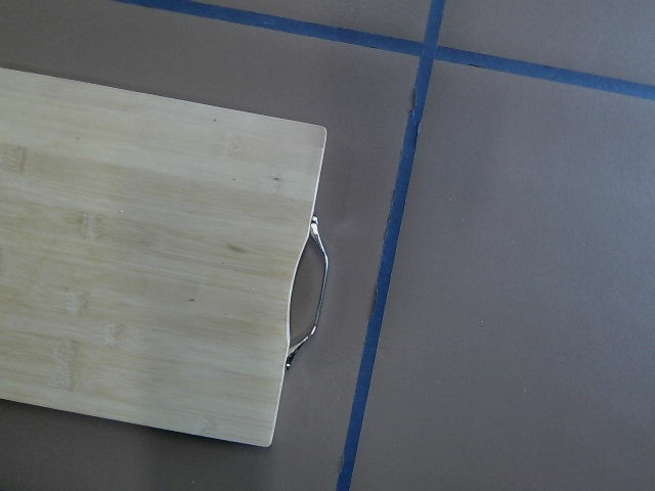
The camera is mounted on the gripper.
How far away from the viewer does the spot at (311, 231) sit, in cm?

35.3 cm

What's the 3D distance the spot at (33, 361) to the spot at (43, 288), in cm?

5.4 cm

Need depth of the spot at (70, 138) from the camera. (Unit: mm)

341 mm

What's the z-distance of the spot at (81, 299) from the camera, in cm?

34.3 cm

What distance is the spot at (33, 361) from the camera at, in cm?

34.4 cm

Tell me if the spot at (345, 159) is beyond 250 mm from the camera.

yes

